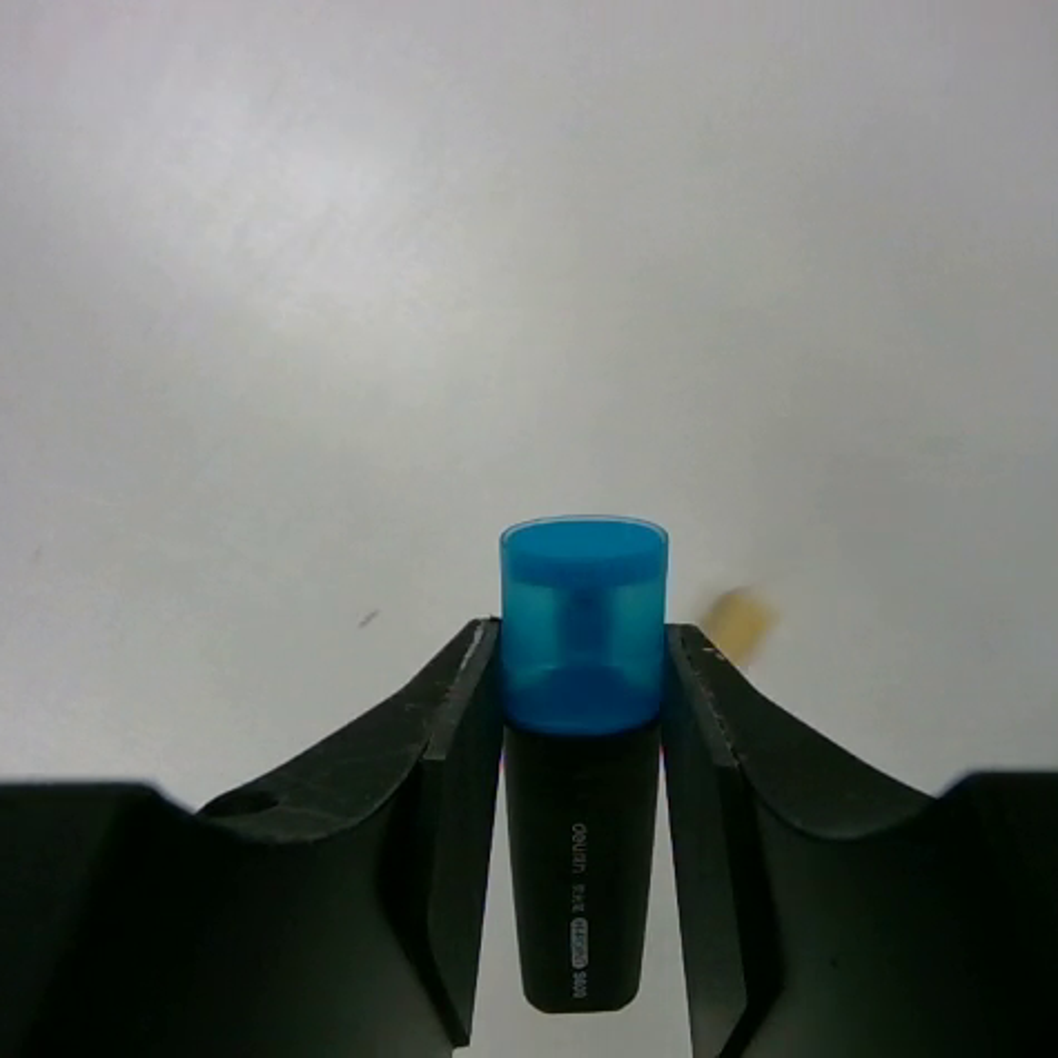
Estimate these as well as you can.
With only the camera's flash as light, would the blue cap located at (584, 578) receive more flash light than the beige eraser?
yes
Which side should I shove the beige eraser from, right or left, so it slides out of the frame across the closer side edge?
left
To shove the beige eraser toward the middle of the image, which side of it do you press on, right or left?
right
